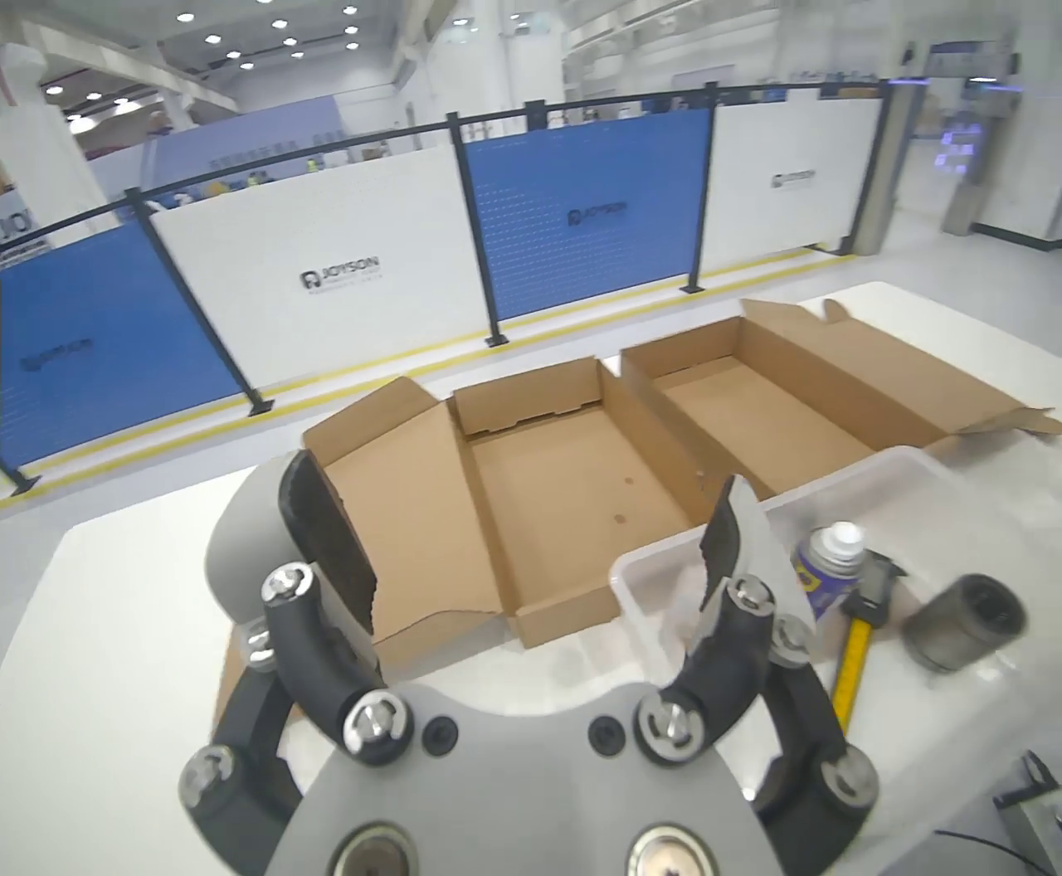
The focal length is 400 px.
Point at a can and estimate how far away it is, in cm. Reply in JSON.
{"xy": [826, 560], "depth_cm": 26.0}
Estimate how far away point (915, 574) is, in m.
0.340
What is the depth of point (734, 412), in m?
0.530
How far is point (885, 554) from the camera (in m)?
0.359
